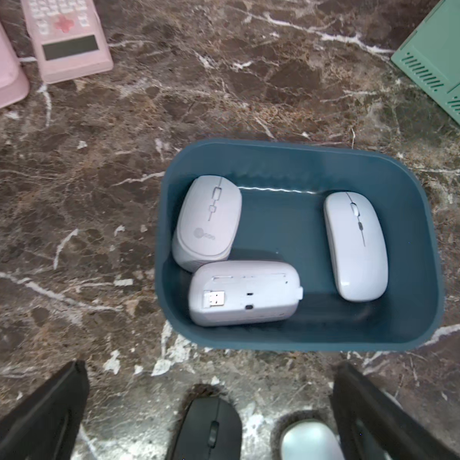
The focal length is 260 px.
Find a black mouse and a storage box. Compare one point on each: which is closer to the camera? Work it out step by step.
Black mouse: at (209, 436), depth ≈ 21.7 cm
Storage box: at (286, 178), depth ≈ 28.1 cm
Compare the depths: 21.7 < 28.1
Answer: black mouse
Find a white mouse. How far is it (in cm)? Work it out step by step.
Pixel: (352, 222)
Edge pixels: (348, 191), (366, 300)
Span in pixels = √((366 - 348)² + (300 - 191)²) = 110 px
Physical span ≈ 10.9 cm
Distance = focal length · physical span / span in pixels = 260 · 10.9 / 110 = 25.8 cm
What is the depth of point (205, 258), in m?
0.238
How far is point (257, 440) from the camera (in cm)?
23.9
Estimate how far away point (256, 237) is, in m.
0.280
